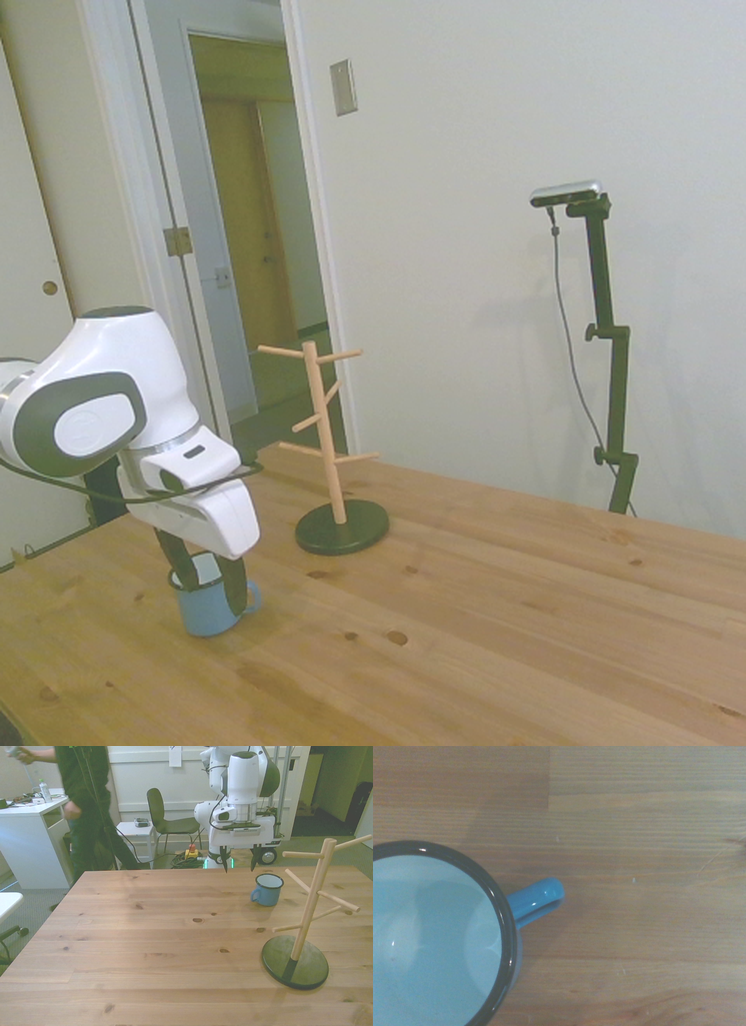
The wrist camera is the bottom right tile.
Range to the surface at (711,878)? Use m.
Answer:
0.240 metres.
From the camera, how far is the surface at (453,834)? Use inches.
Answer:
9.7 inches.
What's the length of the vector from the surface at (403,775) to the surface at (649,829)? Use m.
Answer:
0.156 metres.
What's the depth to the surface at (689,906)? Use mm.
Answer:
237 millimetres.
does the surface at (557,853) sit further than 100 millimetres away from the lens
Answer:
Yes.
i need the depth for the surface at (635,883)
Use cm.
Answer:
24.0 centimetres.
